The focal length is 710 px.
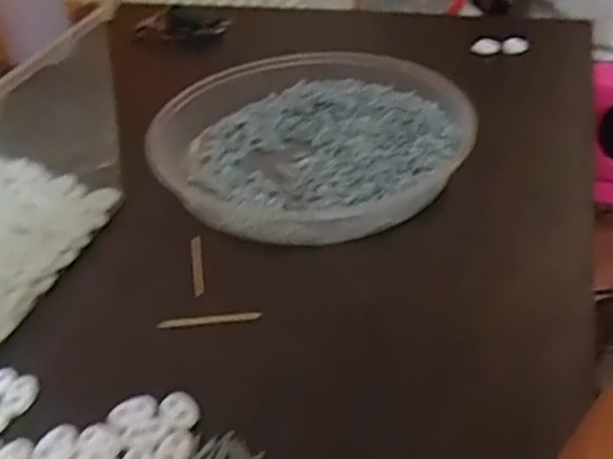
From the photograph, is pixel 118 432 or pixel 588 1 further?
pixel 588 1

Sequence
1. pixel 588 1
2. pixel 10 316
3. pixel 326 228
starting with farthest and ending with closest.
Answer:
pixel 588 1 > pixel 326 228 > pixel 10 316

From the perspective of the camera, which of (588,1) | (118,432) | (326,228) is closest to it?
(118,432)

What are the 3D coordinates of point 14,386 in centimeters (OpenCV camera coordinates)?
(-15.7, 8.5, 38.4)

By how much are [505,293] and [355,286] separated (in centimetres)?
9.4

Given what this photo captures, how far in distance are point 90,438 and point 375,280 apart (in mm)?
195

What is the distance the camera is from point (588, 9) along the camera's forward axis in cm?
102.3

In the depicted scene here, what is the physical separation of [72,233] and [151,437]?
184 mm

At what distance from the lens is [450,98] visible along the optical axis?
55.6 centimetres

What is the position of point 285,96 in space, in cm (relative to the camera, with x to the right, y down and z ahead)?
(-1.8, -11.6, 61.5)

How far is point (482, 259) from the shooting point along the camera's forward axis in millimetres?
448

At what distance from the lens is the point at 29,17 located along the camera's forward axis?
2.363ft

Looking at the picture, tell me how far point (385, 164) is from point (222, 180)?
0.122 metres

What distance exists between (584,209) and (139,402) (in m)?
0.300

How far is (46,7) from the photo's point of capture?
0.721m

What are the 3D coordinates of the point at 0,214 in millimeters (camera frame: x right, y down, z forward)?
(-205, -10, 479)

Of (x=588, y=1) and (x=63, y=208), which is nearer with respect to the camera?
(x=63, y=208)

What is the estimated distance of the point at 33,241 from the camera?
17.88 inches

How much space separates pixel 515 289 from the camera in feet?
1.456

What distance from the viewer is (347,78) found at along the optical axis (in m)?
0.609

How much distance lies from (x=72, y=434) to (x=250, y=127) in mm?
301

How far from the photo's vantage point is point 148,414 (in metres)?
0.360

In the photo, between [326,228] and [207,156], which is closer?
[326,228]
